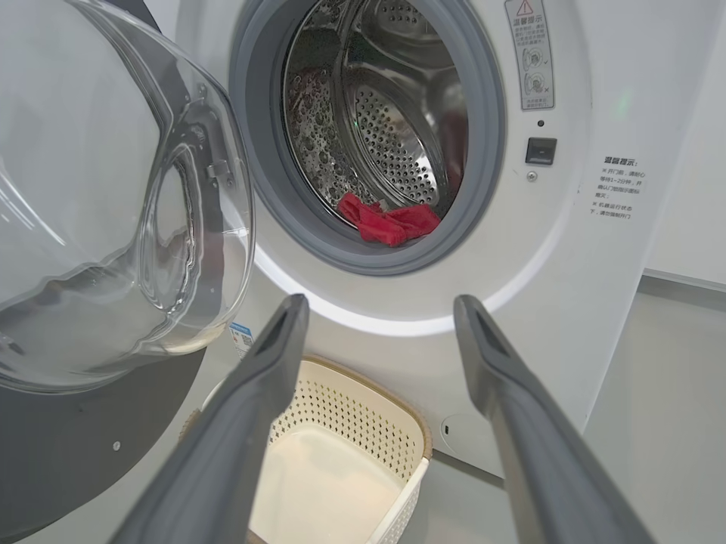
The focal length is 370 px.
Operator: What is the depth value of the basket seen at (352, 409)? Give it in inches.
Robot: The depth is 21 in.
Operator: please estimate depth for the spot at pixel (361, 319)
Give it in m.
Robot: It's about 0.48 m away.
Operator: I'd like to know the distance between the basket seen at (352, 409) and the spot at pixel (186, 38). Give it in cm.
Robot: approx 50 cm
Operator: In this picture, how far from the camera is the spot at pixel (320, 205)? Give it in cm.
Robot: The spot at pixel (320, 205) sits about 51 cm away.
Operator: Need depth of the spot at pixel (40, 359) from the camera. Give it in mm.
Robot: Depth: 207 mm.
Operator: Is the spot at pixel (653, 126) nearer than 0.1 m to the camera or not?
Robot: no
